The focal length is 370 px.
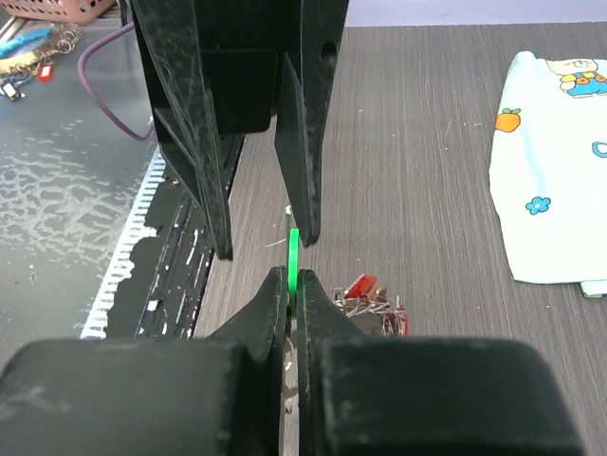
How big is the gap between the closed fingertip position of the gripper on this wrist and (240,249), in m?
0.316

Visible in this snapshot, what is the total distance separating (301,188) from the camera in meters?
0.166

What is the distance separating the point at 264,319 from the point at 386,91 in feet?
1.840

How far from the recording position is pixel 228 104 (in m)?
0.188

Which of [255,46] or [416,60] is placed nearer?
[255,46]

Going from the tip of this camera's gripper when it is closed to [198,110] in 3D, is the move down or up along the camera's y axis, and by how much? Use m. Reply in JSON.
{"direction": "up", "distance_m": 0.065}

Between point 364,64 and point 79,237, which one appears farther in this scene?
point 364,64

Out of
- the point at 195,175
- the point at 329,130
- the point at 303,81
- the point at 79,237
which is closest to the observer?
the point at 303,81

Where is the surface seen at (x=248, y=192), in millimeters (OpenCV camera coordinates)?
(-66, -53, 502)

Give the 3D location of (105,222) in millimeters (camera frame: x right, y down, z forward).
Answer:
(-257, -13, 495)

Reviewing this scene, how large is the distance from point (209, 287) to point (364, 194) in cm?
22.6

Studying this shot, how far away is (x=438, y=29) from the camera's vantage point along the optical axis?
647 mm

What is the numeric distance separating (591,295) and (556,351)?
2.90 inches

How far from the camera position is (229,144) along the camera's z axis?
0.545 m

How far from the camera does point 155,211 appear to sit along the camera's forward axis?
497 mm

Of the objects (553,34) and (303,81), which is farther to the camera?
(553,34)

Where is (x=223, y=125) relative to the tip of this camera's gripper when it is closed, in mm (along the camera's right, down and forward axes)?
(-38, -74, 49)

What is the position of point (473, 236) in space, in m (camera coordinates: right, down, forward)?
(0.207, 0.004, 0.438)

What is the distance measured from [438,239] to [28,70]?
77.9 cm

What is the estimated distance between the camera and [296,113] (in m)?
0.159

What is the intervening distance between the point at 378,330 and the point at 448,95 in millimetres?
381

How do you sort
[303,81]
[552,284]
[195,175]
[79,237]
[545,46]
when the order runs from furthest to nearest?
[545,46] > [79,237] > [552,284] > [195,175] > [303,81]

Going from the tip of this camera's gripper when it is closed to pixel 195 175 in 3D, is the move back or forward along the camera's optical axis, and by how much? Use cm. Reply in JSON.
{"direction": "forward", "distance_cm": 3.2}

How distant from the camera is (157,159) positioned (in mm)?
545

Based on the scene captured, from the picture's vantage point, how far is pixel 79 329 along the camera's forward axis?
16.62 inches

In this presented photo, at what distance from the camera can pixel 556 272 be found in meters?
0.399

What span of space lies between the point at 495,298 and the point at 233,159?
37.7cm
